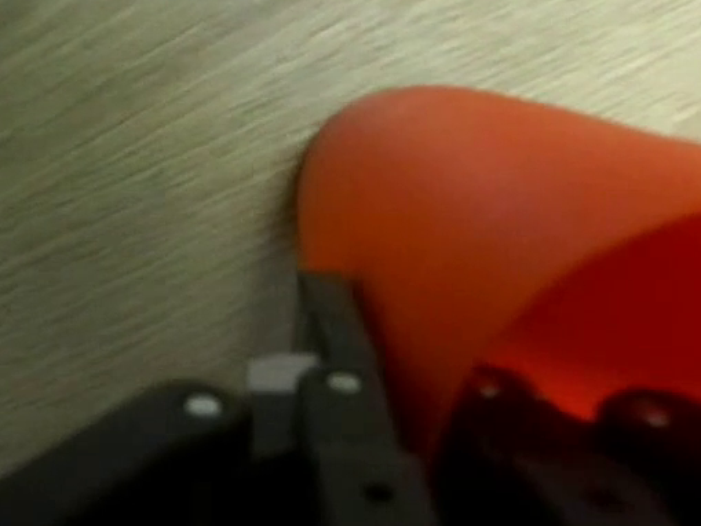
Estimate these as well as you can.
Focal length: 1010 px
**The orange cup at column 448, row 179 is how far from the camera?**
0.171 meters

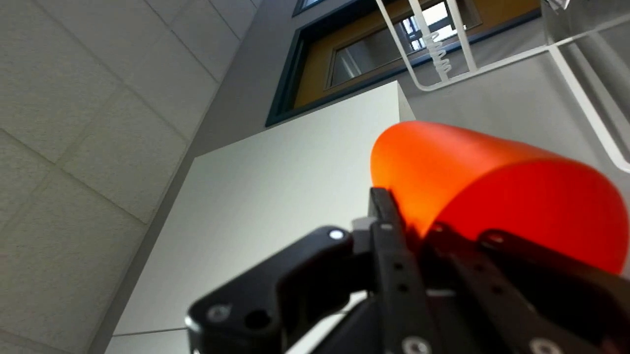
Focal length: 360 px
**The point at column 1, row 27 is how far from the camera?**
1.293 meters

